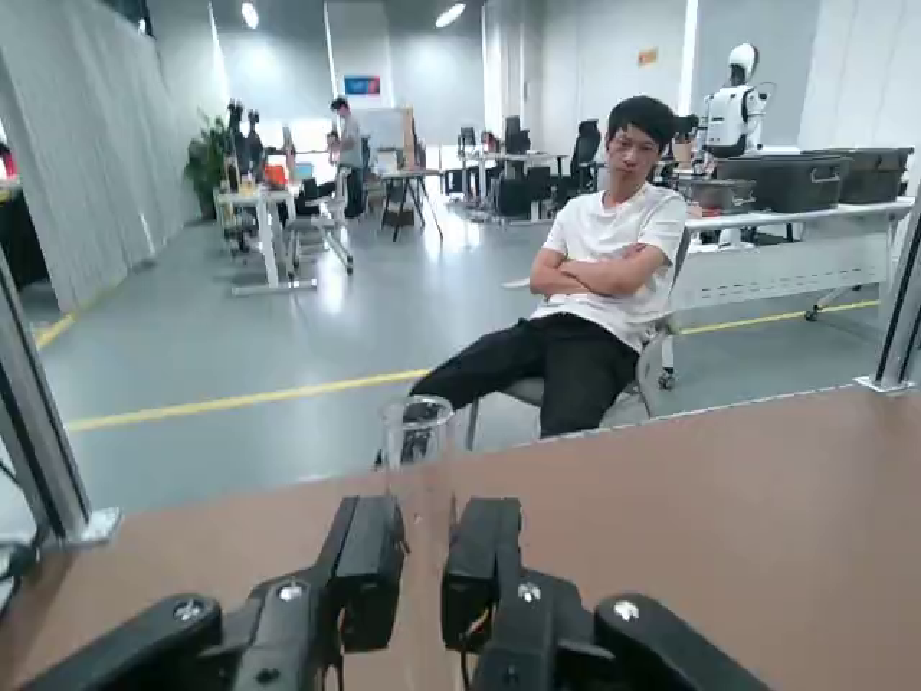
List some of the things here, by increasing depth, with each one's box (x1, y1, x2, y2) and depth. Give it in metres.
1. gray folding chair: [466, 230, 691, 451], 1.698 m
2. white desk: [671, 197, 914, 321], 2.669 m
3. white humanoid robot: [695, 43, 770, 163], 3.575 m
4. white desk: [214, 187, 315, 297], 4.040 m
5. black office chair: [555, 119, 602, 207], 6.343 m
6. white desk: [463, 151, 566, 225], 6.613 m
7. green potted plant: [184, 114, 227, 219], 7.073 m

